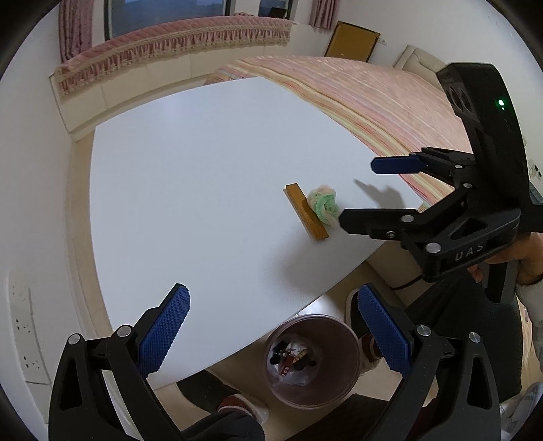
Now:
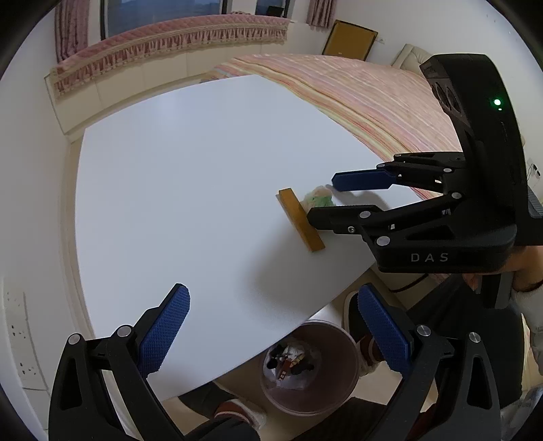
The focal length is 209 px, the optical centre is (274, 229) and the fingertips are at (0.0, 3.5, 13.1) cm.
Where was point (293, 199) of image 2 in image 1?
[300, 193]
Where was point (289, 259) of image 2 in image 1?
[295, 249]
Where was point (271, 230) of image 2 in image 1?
[278, 224]
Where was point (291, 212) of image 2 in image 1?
[297, 206]
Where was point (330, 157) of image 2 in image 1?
[333, 157]
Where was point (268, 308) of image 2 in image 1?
[273, 297]
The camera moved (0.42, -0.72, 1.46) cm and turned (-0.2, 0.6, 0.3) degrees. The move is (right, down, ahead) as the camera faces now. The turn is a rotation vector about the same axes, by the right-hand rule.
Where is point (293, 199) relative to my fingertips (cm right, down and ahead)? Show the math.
In image 1: (300, 193)
Lens distortion: small
Without the rotation = (300, 193) rotated by (0.2, -0.6, -0.3) degrees = (298, 192)
Disparity in y = 192 - 199 = -7 px, too small to triangulate
Estimated depth ≈ 17.1 cm
Right of the camera = (x - centre x) × depth / focal length = (293 - 274) × 17.1 / 209 = 1.6 cm
Down from the camera = (y - centre y) × depth / focal length = (199 - 229) × 17.1 / 209 = -2.5 cm
From the fingertips = (right, down, depth) - fingertips = (1.6, -2.5, 17.1) - (0.0, 3.5, 13.1) = (1.6, -6.0, 4.0) cm
Between the fingers? no
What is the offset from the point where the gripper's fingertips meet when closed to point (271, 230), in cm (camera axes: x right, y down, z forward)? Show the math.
In image 1: (278, 224)
Lens distortion: small
Without the rotation = (278, 224) rotated by (0.2, -0.6, -0.3) degrees = (276, 223)
Disparity in y = 223 - 230 = -7 px, too small to triangulate
Estimated depth ≈ 15.7 cm
Right of the camera = (x - centre x) × depth / focal length = (271 - 274) × 15.7 / 209 = -0.2 cm
Down from the camera = (y - centre y) × depth / focal length = (230 - 229) × 15.7 / 209 = 0.1 cm
From the fingertips = (right, down, depth) - fingertips = (-0.2, 0.1, 15.7) - (0.0, 3.5, 13.1) = (-0.2, -3.4, 2.6) cm
Between the fingers? no
